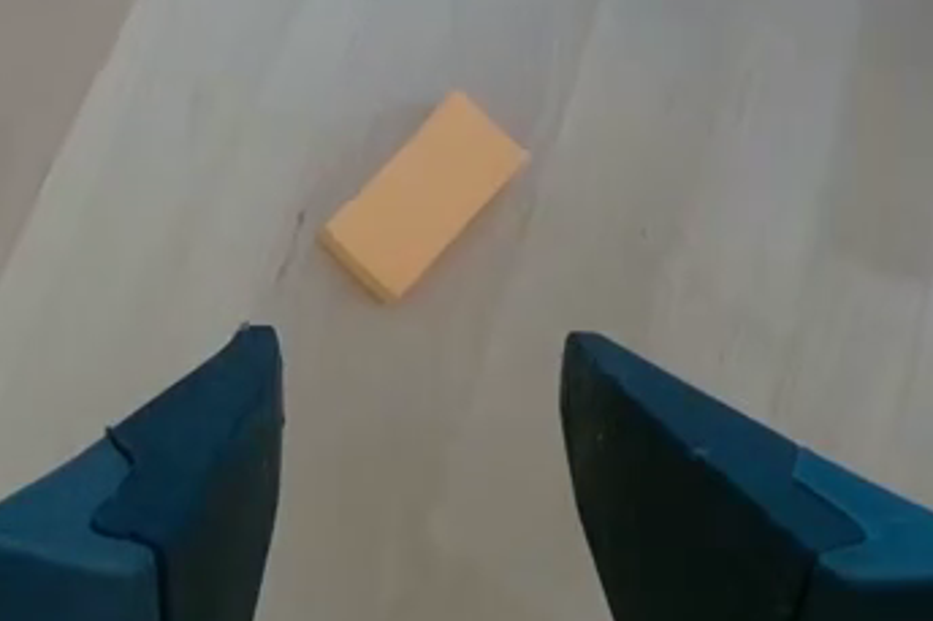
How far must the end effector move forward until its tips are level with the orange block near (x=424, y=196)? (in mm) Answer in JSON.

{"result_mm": 154}

